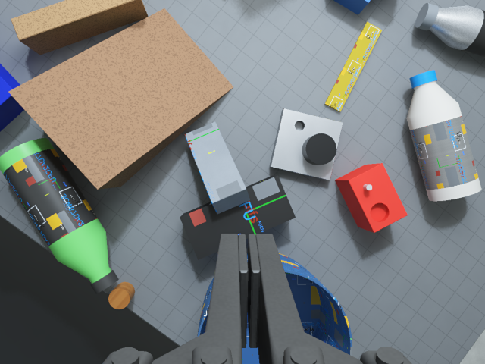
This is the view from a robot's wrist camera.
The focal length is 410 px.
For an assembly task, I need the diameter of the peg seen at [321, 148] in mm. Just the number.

38

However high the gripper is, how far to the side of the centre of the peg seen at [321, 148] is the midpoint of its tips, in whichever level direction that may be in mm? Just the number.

131

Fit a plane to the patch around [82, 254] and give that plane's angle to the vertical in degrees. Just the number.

63

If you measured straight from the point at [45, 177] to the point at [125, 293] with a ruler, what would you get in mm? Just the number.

163

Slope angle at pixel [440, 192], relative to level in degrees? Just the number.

58

